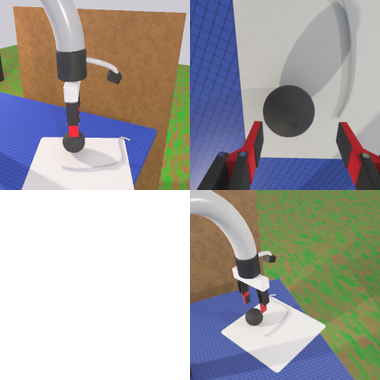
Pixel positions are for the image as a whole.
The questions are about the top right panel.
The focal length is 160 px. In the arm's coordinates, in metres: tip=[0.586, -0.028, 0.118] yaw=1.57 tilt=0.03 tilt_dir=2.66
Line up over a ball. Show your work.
Ball: pixel (288, 111)
Going straight down, the gripper lands at: (299, 120)
Offset right in the image ≈ -0.012 m
Offset up in the image ≈ 0.010 m
Image right, in the arm's axes = (cos(yaw), sin(yaw)) = (cos(1.57), sin(1.57)) = (0.001, 1.000)
Image up, in the arm's axes = (-sin(yaw), cos(yaw)) = (-1.000, 0.001)
Move = offset right × image right + offset up × image up = -0.012 × (0.001, 1.000) + 0.010 × (-1.000, 0.001) = (-0.010, -0.012) m
Goal = tip + move = (0.586, -0.028) + (-0.010, -0.012) = (0.576, -0.040) m
Distance to move = √((-0.010)² + (-0.012)²) = 0.016 m
Lined up before the move (within 0.02 m)? 0.016 < 0.02, so yes
